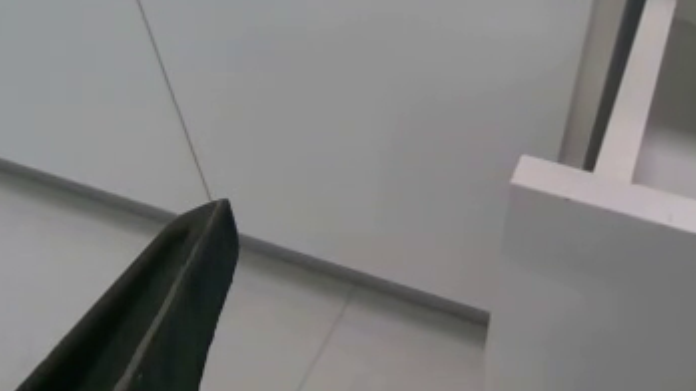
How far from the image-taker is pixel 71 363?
87mm

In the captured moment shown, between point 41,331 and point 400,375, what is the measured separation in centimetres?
45.6

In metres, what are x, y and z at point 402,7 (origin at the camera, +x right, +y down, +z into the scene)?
(0.041, -0.140, 0.496)

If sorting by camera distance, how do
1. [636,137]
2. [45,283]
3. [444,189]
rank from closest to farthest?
[636,137] < [444,189] < [45,283]

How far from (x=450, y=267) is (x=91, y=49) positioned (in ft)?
1.372

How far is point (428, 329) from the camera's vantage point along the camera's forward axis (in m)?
0.791

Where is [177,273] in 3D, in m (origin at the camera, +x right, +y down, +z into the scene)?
(-0.026, 0.012, 0.104)

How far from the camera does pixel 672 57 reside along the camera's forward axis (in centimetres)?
57.4

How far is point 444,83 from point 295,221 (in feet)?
0.919

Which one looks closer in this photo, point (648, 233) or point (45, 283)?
point (648, 233)

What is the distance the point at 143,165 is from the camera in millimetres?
789

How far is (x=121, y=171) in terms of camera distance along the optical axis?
820mm

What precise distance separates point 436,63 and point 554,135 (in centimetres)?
11.0

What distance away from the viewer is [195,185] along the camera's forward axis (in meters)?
0.772

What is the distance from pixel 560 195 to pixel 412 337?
1.860 ft

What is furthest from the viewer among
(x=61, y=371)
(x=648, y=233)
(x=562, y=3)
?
(x=562, y=3)

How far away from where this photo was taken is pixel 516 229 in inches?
10.62

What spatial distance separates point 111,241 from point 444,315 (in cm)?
47.1

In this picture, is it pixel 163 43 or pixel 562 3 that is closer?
pixel 562 3

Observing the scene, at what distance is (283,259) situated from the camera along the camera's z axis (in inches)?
35.01

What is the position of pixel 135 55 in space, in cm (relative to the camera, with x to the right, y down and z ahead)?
(-20.2, -13.3, 66.3)

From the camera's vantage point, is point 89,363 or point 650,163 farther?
point 650,163

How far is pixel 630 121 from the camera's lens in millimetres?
326
